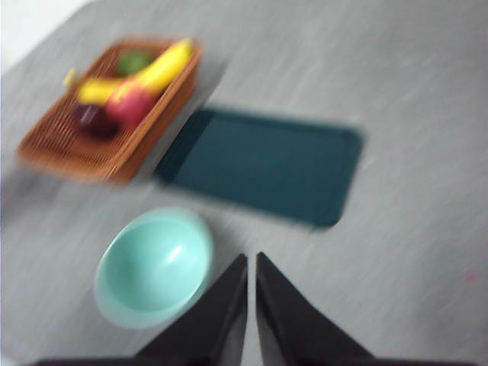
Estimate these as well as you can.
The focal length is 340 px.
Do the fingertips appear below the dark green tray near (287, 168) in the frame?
Yep.
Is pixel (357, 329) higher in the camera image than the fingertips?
Nope.
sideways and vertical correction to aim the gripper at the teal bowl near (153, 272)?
Pointing the fingers straight at the teal bowl calls for a shift of 114mm left and 175mm down.
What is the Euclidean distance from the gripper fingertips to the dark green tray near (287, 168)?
The straight-line distance between the gripper tips and the dark green tray is 337mm.
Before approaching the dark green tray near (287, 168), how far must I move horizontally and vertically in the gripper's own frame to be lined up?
In the gripper frame, pointing the fingers straight at the dark green tray near (287, 168) calls for a shift of 49mm right and 75mm down.
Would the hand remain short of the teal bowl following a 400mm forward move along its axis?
Nope.
